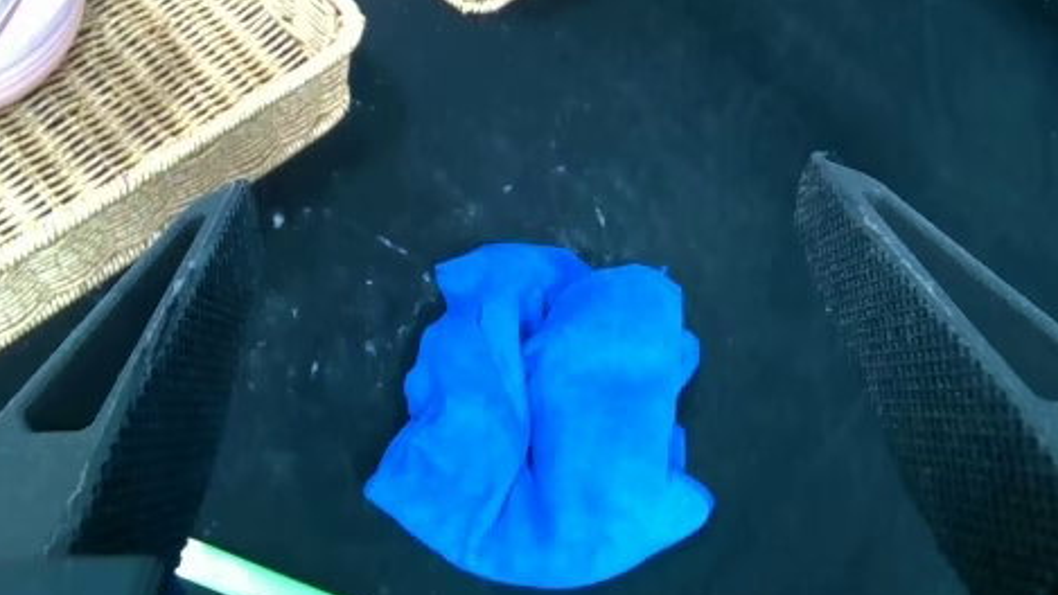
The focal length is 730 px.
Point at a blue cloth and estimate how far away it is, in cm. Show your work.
Location: (531, 478)
Edge pixels: (511, 583), (612, 270)
Size in the image = √((612 − 511)² + (583 − 270)²) = 329 px
Physical size ≈ 14.5 cm
Distance from the camera = focal length × physical size / size in the image = 730 × 14.5 / 329 = 32.2 cm
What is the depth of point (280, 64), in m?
0.405
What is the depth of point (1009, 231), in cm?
47.9
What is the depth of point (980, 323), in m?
0.088
